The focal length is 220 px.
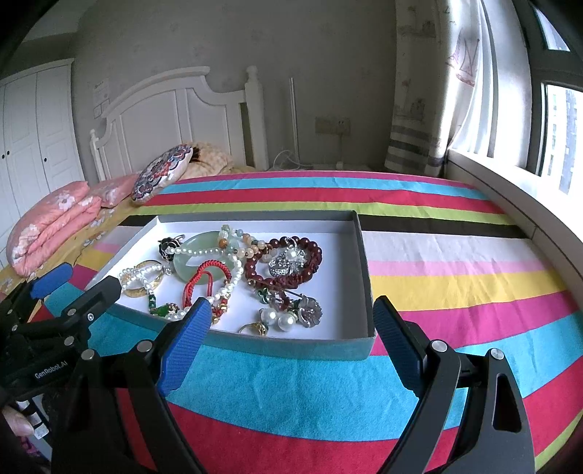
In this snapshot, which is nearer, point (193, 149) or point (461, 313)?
point (461, 313)

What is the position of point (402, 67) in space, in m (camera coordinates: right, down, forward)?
(0.429, -0.682, 0.607)

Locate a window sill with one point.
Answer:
(527,204)

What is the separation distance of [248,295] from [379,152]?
109.8cm

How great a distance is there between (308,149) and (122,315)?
1.103 meters

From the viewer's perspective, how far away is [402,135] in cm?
72.4

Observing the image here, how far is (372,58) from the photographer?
774mm

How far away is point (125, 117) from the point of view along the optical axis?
3.463 feet

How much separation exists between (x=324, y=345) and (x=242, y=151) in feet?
3.896

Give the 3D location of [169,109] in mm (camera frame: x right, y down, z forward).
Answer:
(-742, -784, 1025)

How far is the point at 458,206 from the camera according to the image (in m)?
0.333

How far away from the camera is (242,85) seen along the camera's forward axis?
37.10 inches

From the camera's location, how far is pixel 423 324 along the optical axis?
157mm

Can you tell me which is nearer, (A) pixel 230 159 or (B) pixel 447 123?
(B) pixel 447 123

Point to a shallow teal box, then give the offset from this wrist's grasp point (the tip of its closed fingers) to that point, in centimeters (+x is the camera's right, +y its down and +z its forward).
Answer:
(292, 349), offset (-0.2, 3.4, 0.6)

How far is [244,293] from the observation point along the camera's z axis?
0.669 ft

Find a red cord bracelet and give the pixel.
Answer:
(208,277)

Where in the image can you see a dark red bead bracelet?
(292, 262)

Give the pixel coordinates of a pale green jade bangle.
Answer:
[191, 252]

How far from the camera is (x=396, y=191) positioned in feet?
1.294

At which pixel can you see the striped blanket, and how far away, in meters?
(454, 277), 0.195 meters

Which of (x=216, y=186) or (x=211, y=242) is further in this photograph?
(x=216, y=186)

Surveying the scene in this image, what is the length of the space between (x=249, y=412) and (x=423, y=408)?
11.7 centimetres
